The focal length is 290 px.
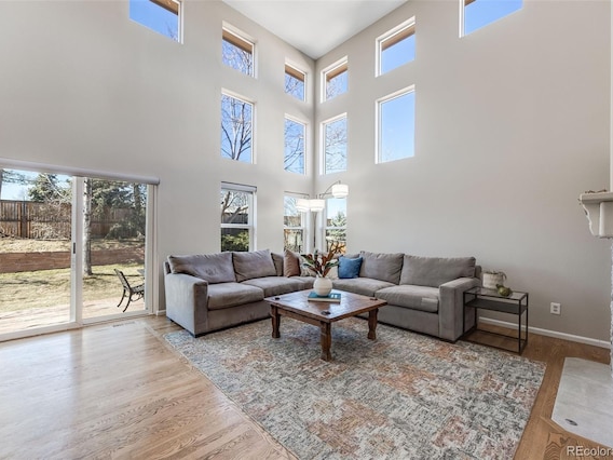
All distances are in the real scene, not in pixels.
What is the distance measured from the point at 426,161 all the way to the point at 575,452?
355cm

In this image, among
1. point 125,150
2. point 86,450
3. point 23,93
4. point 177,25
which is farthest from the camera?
point 177,25

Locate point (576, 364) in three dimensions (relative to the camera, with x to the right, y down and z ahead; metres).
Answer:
(2.38, 1.19, 2.69)

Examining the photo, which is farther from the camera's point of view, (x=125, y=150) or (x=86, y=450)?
(x=125, y=150)

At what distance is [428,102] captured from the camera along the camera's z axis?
437 centimetres

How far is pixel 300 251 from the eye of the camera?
615 cm

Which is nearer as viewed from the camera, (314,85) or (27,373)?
(27,373)

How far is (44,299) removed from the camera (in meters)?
3.14

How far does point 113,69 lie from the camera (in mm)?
3514

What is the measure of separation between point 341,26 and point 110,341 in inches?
233

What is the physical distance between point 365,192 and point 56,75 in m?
4.49

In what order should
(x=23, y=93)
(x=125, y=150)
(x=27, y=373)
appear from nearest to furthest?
1. (x=27, y=373)
2. (x=23, y=93)
3. (x=125, y=150)

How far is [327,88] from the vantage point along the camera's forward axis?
6.12 metres

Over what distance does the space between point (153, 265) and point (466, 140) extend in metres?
4.61

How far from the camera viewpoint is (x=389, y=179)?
15.9ft

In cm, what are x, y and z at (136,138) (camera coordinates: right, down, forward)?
(-225, -121, 370)

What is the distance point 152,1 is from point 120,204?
2.94m

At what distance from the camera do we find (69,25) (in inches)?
125

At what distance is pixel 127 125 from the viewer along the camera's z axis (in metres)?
3.62

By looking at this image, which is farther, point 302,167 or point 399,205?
point 302,167

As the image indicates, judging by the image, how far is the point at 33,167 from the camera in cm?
294

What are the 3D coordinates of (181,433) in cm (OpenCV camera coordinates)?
(-73, 119, 165)

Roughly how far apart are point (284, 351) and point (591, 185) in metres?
3.59
